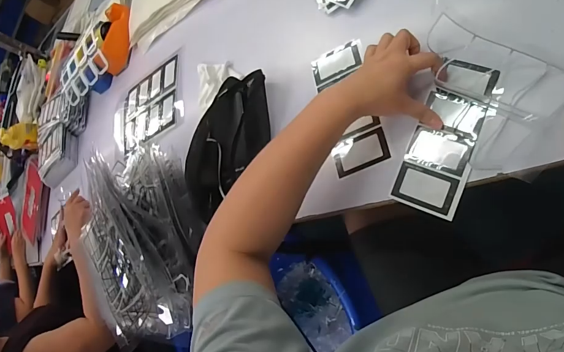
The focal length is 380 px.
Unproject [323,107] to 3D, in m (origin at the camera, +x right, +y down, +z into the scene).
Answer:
(0.048, -0.080, 0.438)

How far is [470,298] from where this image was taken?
402mm

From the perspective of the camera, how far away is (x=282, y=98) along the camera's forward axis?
0.620 metres

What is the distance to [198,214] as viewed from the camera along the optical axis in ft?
2.048

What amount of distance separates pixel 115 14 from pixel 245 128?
0.732m

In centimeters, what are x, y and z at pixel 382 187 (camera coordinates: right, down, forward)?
(13.3, 1.6, 49.1)

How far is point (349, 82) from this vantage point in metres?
0.440

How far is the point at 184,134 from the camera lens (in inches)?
28.98

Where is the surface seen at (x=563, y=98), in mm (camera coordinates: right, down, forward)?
(340, -97, 362)

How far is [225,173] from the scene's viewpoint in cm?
61.9

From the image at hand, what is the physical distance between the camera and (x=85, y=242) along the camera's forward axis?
0.742 meters

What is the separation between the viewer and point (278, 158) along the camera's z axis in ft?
1.432

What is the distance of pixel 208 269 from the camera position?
43.1 cm

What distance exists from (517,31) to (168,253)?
63.4 centimetres
